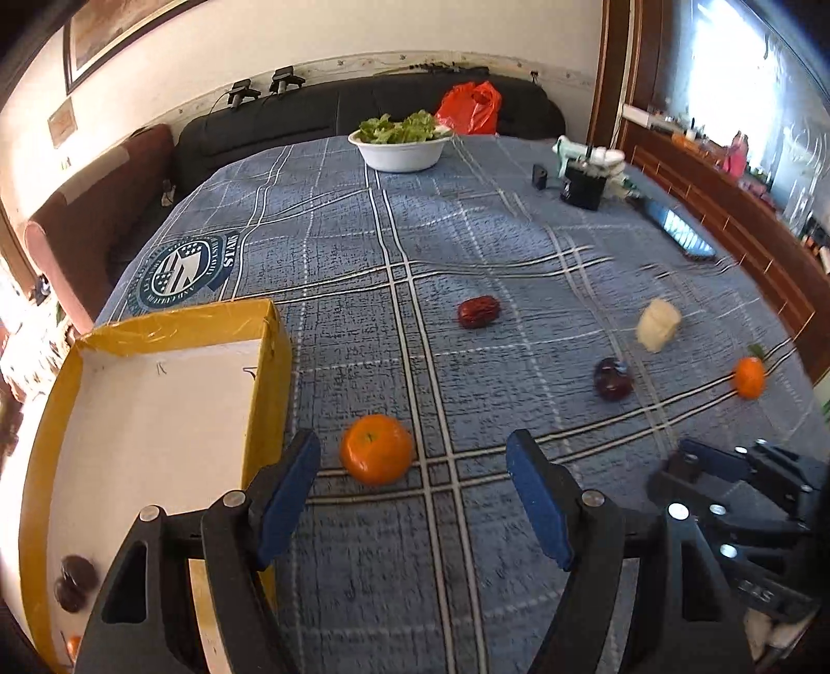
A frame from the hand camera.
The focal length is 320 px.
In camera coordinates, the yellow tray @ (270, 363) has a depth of 162 mm.
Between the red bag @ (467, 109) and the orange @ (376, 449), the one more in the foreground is the orange.
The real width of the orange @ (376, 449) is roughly 35 mm.
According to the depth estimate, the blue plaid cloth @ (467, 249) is 277 mm from the camera.
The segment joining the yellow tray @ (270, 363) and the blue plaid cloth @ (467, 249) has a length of 197 mm.
